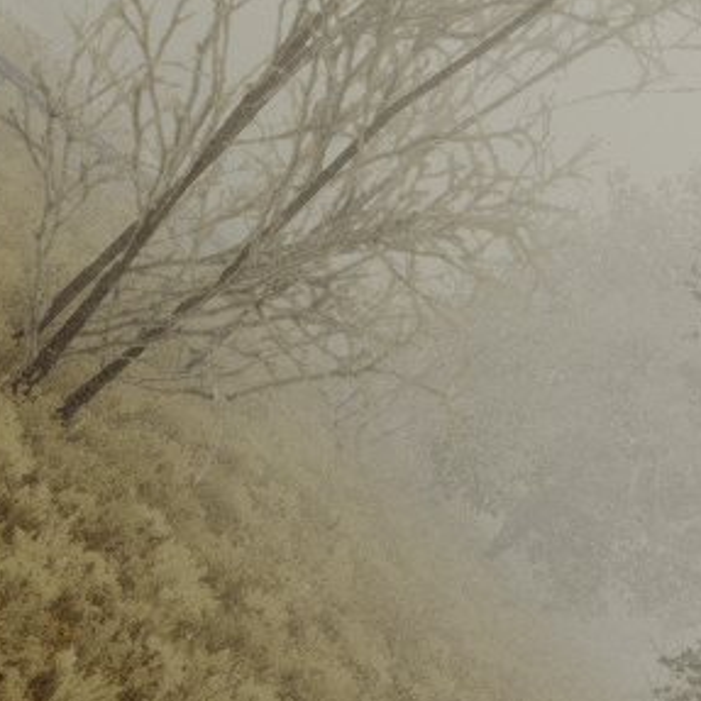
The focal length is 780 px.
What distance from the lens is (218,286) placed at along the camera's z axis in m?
7.85

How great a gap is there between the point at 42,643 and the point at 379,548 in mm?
10871

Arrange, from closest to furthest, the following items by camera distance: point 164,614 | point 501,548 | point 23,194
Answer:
point 164,614, point 23,194, point 501,548

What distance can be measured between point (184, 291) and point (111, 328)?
984mm

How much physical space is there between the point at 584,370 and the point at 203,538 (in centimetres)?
1743

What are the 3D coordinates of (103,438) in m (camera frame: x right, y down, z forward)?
(-2.64, 0.90, 8.30)

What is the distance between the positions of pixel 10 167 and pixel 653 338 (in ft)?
58.0

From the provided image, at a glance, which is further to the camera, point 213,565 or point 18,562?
point 213,565

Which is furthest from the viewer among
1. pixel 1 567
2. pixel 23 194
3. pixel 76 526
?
pixel 23 194

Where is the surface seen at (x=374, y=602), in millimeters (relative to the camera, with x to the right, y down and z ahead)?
(330, 3718, 12112)

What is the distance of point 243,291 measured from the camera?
24.5 ft

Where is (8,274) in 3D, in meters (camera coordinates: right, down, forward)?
(-3.92, -0.89, 8.70)

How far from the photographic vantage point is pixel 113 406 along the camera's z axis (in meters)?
9.53

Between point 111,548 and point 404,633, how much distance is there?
20.0 ft

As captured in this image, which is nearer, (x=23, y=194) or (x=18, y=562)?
(x=18, y=562)

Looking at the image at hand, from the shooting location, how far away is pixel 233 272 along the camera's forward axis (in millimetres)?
7827

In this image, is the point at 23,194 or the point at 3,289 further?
the point at 23,194

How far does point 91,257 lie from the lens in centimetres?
1225

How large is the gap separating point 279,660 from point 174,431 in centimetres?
364

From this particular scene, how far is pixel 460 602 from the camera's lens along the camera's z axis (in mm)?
18424

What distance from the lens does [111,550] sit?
288 inches

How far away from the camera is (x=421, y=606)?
14.6 m

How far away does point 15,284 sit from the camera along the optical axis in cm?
850
